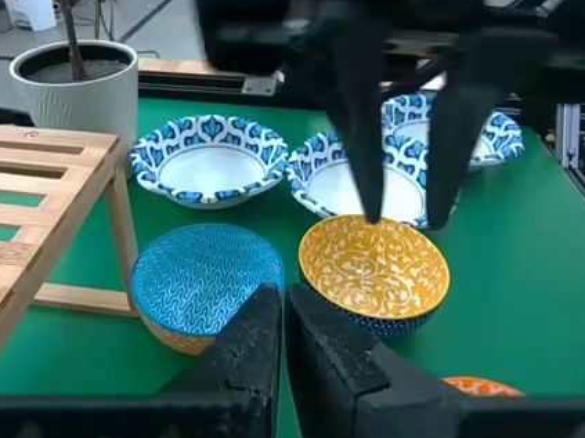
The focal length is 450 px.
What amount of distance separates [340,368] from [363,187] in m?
0.12

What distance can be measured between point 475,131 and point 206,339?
211mm

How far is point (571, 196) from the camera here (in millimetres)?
577

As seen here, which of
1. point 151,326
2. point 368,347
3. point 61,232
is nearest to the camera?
point 368,347

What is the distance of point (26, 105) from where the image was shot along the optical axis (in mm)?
432

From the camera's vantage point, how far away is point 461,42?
19.3cm

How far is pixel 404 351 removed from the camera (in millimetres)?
376

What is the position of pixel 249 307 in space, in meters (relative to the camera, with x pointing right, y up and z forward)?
(-0.009, -0.018, 0.090)

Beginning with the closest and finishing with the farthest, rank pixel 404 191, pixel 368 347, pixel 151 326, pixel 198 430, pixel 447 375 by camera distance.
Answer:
1. pixel 198 430
2. pixel 368 347
3. pixel 151 326
4. pixel 447 375
5. pixel 404 191

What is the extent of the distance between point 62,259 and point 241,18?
0.33 metres

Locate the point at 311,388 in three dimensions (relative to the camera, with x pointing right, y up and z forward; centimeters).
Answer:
(0.3, -3.0, 8.0)

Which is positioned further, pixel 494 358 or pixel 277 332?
pixel 494 358

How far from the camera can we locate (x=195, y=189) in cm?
51.4

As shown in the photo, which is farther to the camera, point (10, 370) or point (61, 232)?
point (10, 370)

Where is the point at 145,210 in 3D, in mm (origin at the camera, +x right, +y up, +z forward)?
(-164, 9, 485)

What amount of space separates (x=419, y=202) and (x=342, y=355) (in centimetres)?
46.5

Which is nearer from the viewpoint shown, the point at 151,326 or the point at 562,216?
the point at 151,326

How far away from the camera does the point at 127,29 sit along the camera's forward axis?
3.25m

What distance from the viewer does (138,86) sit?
716 millimetres

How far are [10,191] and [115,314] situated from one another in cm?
17.3

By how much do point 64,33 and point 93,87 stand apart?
3.50 m

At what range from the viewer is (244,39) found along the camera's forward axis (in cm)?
19.6

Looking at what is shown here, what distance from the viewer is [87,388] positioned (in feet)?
1.05
